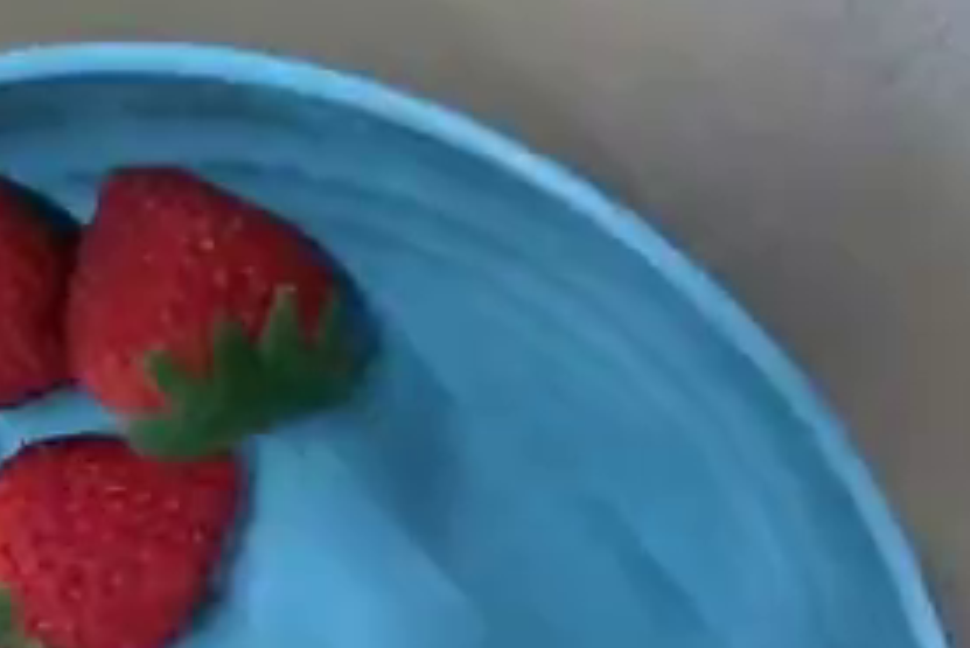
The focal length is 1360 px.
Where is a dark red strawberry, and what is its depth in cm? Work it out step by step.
Position in the image: (215, 324)
Endpoints: (77, 266), (340, 398)
Size in pixels = √((340 - 77)² + (398 - 266)²) = 294 px
Physical size ≈ 3.3 cm
Depth = focal length · physical size / size in pixels = 1360 · 3.3 / 294 = 15.3 cm
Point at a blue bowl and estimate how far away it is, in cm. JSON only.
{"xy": [590, 506], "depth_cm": 18.0}
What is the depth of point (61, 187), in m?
0.167
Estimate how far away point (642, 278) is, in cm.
15.5
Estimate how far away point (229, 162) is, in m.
0.165
